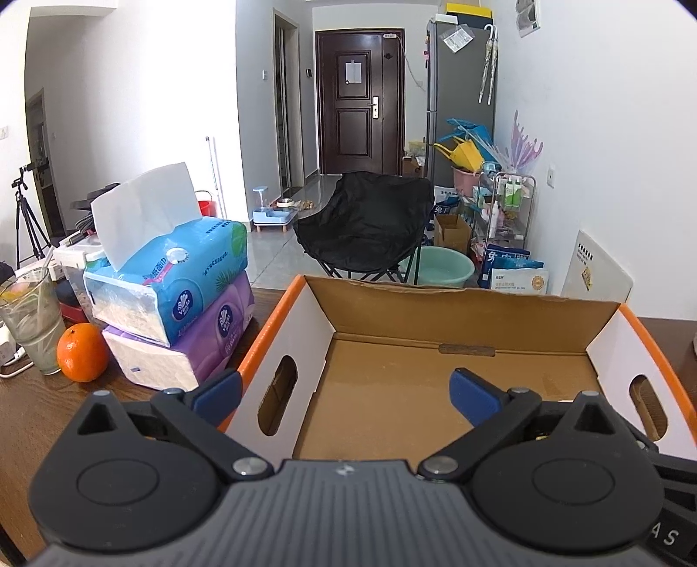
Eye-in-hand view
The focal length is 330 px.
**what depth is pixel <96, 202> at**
Looks like 0.168 metres.

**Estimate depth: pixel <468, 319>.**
The depth is 0.277 metres.

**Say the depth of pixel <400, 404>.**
Approximately 0.246 metres.

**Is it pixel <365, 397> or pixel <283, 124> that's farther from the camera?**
The farther one is pixel <283, 124>.

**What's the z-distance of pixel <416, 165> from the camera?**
Around 3.496 metres.

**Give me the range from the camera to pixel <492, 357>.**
Close to 0.284 metres.

